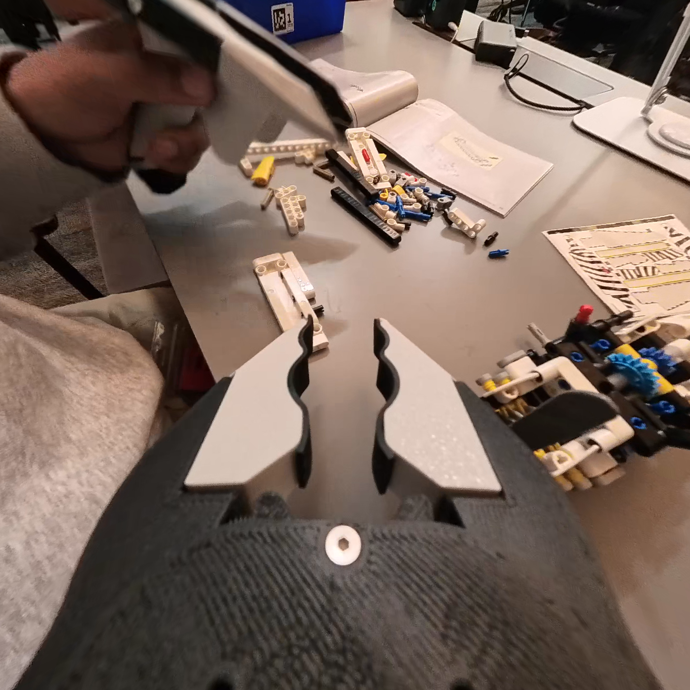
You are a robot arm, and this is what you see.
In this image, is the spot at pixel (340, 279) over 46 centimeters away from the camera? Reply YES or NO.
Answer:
NO.
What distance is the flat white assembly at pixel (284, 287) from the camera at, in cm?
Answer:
21.4 centimeters.
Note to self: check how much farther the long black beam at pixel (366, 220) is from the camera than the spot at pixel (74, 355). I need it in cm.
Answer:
7.2 centimeters.
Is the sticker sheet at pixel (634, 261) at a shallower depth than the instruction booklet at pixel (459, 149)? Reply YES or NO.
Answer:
YES.
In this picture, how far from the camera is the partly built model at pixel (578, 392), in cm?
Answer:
7.7 centimeters.
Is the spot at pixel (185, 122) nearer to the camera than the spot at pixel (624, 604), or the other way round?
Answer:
The spot at pixel (624, 604).
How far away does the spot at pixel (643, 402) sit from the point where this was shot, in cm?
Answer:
12.1 centimeters.
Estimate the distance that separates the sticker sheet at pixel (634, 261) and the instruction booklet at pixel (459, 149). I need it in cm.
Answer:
20.5 centimeters.
